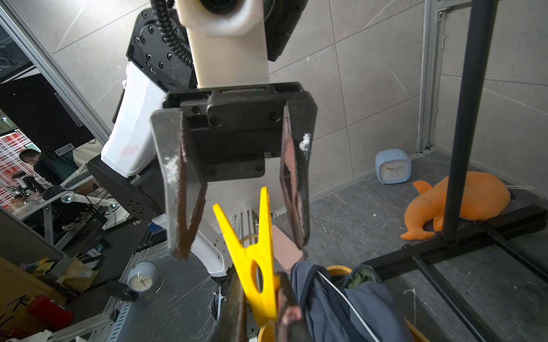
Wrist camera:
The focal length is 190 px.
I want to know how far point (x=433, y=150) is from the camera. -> 689 millimetres
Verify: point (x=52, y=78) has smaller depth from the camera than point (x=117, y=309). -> Yes
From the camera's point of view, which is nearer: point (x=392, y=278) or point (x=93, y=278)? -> Point (x=392, y=278)
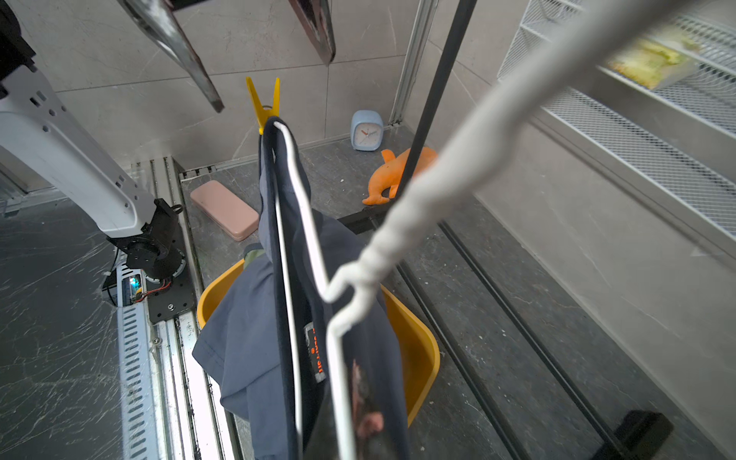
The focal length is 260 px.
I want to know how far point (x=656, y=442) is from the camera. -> 408 millimetres
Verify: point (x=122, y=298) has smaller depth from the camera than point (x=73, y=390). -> No
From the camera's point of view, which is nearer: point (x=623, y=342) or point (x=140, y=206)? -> Point (x=140, y=206)
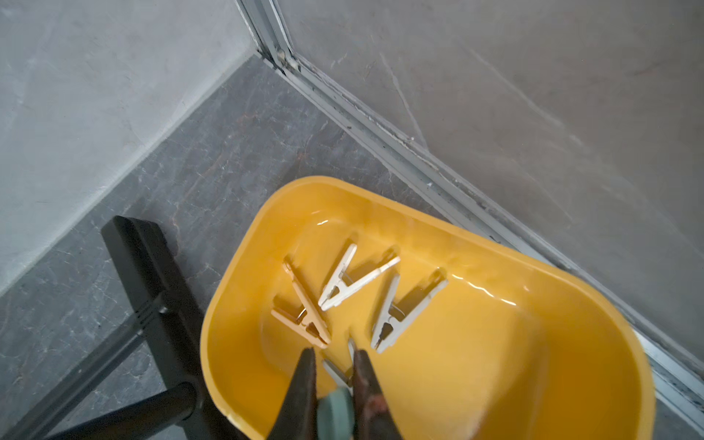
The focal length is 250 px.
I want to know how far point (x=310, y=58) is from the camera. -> 324 millimetres
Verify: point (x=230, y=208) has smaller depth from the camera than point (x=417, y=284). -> No
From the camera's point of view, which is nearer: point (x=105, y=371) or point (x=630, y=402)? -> Point (x=630, y=402)
